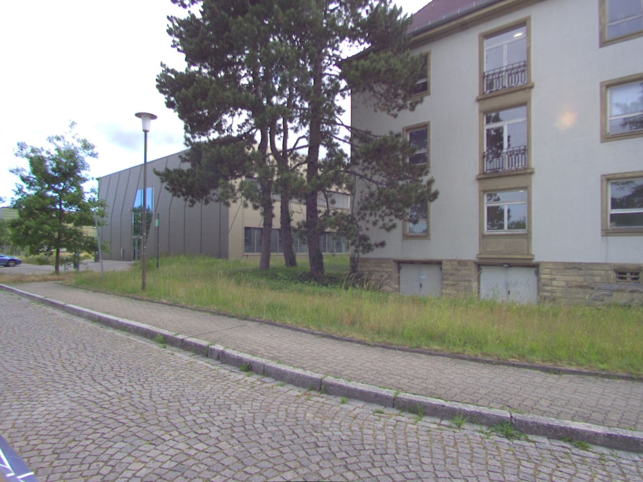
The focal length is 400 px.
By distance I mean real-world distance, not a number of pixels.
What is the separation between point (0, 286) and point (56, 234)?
5292mm

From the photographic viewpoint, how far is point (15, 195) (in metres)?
19.4

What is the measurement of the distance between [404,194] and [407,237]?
19.9 feet

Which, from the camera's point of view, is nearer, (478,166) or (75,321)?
(75,321)

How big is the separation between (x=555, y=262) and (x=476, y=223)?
3541 mm

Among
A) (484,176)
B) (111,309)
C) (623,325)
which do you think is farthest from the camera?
(484,176)

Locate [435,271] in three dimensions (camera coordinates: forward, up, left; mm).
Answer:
(19976, -1456, -5640)

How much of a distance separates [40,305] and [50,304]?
0.29 meters

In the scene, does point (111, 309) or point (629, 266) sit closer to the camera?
point (111, 309)

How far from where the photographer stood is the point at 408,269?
20978 mm

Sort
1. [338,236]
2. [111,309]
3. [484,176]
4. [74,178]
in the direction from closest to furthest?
[111,309], [338,236], [484,176], [74,178]

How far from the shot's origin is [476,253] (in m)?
18.3

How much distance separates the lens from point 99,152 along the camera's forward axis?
844 inches

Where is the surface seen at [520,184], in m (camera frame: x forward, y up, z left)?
(17.11, 2.33, -8.36)

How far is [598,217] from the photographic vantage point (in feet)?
50.3

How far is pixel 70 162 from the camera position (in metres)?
20.7

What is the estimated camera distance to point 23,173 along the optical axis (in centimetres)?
2029

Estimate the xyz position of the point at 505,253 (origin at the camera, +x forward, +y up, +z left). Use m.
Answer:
(17.44, -0.52, -7.90)

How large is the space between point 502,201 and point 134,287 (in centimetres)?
1508

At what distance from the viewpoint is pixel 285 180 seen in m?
13.7

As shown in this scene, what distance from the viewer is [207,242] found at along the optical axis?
108ft

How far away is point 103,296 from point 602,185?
703 inches

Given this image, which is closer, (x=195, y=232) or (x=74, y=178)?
(x=74, y=178)
